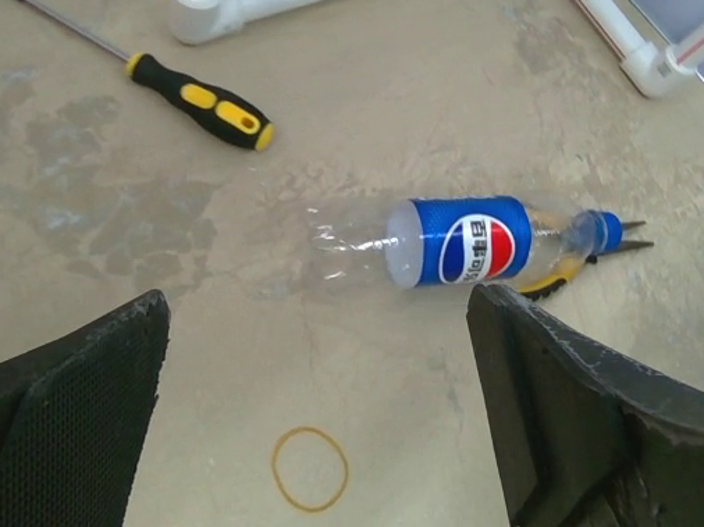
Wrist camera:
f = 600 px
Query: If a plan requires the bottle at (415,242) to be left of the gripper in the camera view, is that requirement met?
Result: no
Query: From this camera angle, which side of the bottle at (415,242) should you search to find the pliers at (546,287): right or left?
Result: right
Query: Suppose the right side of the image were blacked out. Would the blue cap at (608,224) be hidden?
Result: yes
